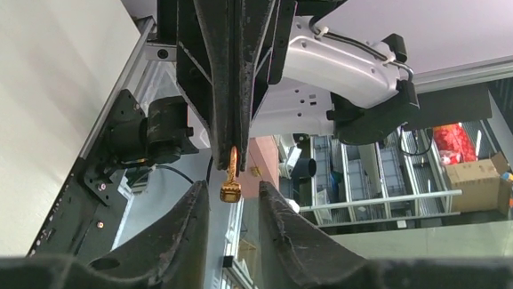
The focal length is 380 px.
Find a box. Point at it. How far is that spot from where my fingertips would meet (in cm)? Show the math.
Where the fingertips would meet: at (232, 185), depth ≈ 14.9 cm
Box: at (474, 176), depth ≈ 387.2 cm
Forward = object depth - fingertip depth = 387.2 - 14.9 = 372.3 cm
Right of the fingertips ≈ 242.6 cm
Down from the fingertips ≈ 35.2 cm
Total distance = sqrt(forward^2 + right^2 + down^2) = sqrt(372.3^2 + 242.6^2 + 35.2^2) = 445.8 cm
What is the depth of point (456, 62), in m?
0.79
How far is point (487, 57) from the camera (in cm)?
77.7
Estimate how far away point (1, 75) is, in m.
0.44
